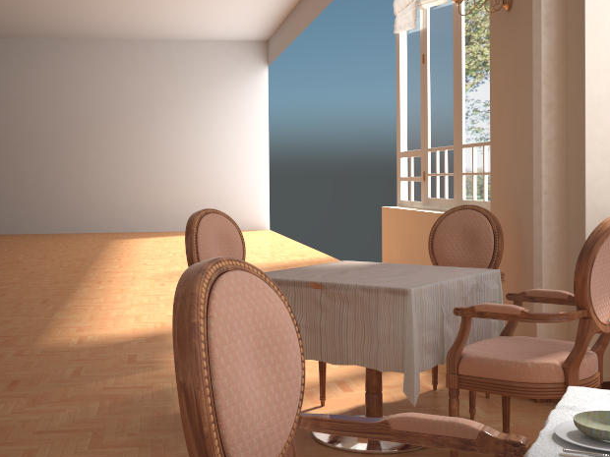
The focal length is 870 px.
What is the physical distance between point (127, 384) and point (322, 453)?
151cm

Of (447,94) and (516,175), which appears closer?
(516,175)

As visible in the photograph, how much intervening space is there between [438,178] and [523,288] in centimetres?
293

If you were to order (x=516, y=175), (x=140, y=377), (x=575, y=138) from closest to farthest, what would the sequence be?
(x=575, y=138), (x=516, y=175), (x=140, y=377)

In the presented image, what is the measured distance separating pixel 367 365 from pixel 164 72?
1550 centimetres

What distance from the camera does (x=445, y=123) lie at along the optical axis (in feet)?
22.8

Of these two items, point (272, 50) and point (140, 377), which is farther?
point (272, 50)

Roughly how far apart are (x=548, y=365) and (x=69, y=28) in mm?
15046

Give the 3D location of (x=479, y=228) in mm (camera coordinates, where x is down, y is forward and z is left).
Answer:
(-2, 4308, -851)

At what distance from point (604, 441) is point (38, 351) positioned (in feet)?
15.4

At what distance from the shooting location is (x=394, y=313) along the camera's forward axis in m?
3.15

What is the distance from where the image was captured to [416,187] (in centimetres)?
775

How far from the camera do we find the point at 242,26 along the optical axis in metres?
16.5

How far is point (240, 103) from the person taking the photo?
18.2 meters

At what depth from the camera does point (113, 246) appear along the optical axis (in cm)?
1419

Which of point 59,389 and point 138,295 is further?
point 138,295

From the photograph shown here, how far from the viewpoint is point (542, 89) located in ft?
13.5

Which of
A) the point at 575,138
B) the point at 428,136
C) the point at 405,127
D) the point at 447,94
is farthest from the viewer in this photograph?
the point at 405,127

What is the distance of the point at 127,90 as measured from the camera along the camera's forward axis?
17.8m

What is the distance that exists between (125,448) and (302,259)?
812 cm

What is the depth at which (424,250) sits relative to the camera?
23.1 feet

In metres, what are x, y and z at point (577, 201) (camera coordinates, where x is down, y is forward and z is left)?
(-0.12, 4.07, -1.25)

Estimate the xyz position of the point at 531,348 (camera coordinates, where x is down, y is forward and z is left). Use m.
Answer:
(0.44, 3.29, -0.84)
